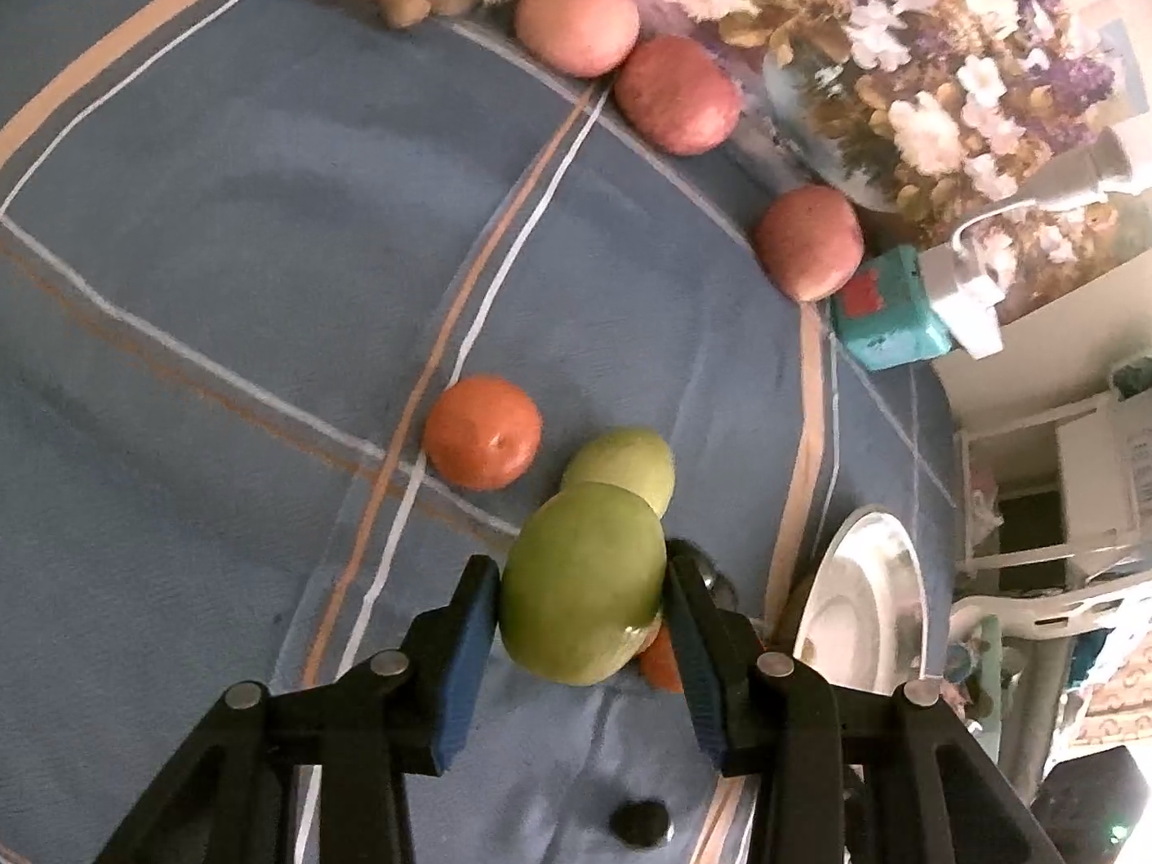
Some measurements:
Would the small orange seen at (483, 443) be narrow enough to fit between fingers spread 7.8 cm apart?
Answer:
Yes
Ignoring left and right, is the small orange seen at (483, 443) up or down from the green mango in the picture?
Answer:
Up
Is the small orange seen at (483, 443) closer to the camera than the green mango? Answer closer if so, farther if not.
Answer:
Farther
